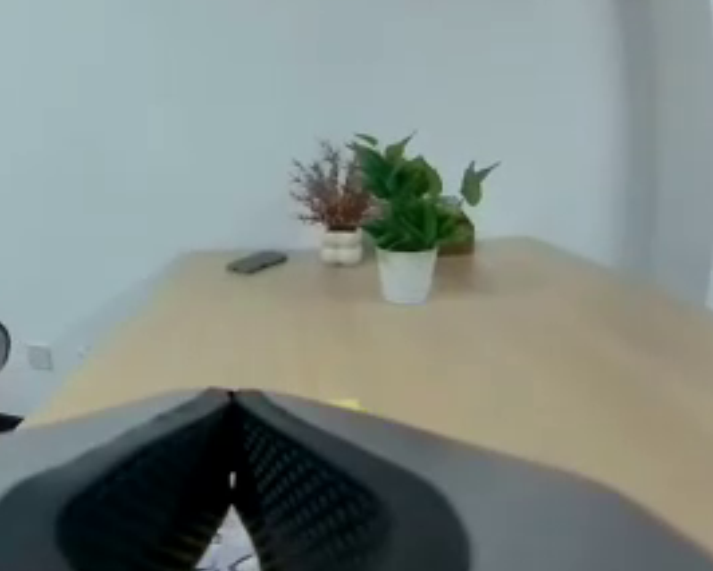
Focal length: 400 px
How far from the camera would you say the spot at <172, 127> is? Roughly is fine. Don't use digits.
thirty-seven inches
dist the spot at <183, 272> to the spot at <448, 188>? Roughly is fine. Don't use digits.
thirty inches
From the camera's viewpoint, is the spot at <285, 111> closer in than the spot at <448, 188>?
yes
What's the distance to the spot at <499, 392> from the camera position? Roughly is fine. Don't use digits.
nineteen inches
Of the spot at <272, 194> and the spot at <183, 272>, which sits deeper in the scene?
the spot at <272, 194>
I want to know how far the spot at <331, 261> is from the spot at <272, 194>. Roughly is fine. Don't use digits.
eleven inches
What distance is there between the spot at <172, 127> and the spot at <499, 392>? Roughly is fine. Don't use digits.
thirty-eight inches
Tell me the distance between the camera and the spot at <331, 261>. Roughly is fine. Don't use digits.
thirty-seven inches
